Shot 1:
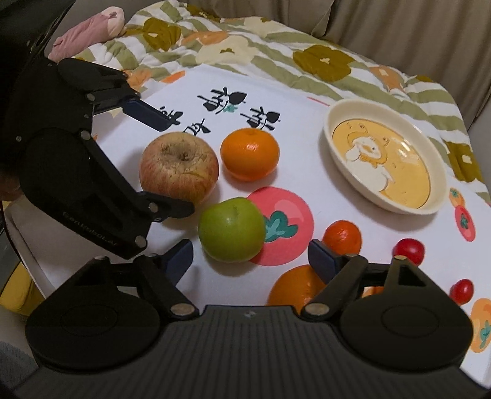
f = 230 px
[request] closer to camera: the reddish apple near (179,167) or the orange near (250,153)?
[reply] reddish apple
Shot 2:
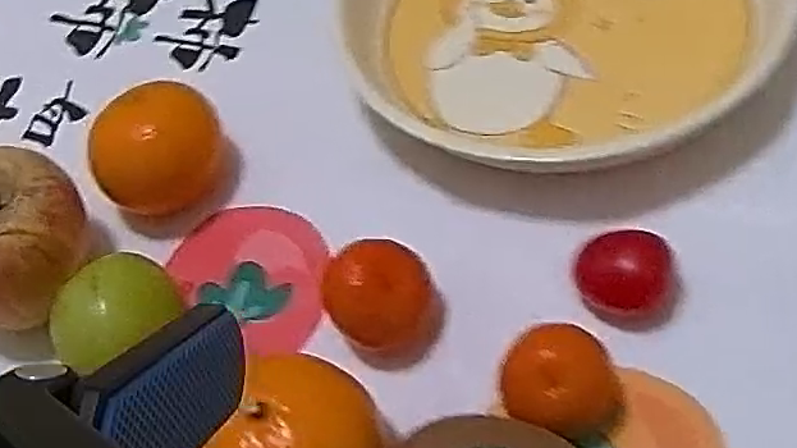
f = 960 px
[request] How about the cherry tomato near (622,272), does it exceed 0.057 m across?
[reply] no
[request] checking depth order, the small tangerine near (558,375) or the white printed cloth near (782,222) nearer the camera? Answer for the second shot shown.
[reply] small tangerine
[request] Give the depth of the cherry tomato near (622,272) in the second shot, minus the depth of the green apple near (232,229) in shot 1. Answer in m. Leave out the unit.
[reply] 0.157
